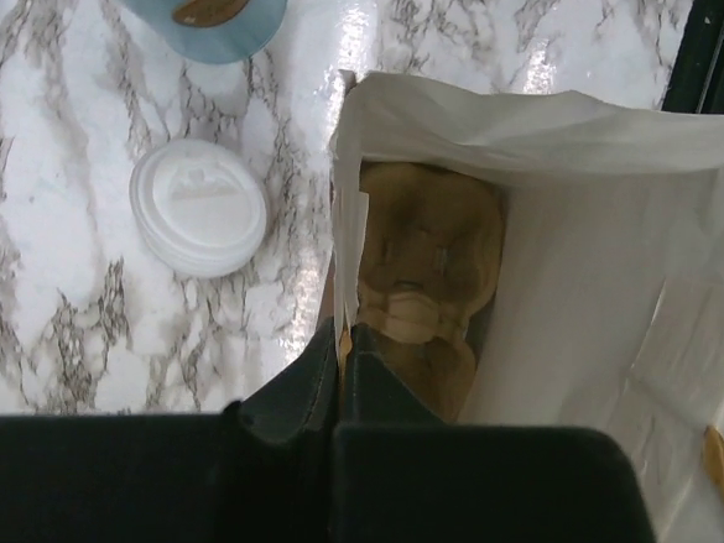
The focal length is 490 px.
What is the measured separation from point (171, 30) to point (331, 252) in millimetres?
180

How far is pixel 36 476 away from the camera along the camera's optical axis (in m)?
0.031

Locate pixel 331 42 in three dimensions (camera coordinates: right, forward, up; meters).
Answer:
(-0.023, 0.359, 0.170)

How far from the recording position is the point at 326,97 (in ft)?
1.192

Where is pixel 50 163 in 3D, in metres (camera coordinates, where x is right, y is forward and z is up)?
(-0.240, 0.372, 0.083)

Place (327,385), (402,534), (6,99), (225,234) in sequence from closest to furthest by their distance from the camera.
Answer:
(402,534) → (327,385) → (225,234) → (6,99)

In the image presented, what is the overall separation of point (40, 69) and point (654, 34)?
46.0cm

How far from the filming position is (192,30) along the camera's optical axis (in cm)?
29.2

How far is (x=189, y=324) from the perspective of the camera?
38.5 cm

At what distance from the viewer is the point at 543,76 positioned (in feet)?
1.178

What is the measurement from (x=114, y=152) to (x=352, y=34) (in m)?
0.201

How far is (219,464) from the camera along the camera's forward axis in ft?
0.119

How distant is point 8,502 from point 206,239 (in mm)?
327

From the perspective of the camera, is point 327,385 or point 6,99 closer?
point 327,385

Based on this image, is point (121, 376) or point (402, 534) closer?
point (402, 534)

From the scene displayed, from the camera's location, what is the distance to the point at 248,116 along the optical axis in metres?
0.366

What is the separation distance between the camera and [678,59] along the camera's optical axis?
0.356 metres

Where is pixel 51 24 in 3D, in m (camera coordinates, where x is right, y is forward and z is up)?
(-0.231, 0.360, 0.184)

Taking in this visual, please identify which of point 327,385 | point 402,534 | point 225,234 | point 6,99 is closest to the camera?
point 402,534

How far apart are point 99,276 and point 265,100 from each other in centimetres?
18.9

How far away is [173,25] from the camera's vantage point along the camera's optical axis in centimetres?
28.8

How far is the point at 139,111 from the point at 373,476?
0.399 meters
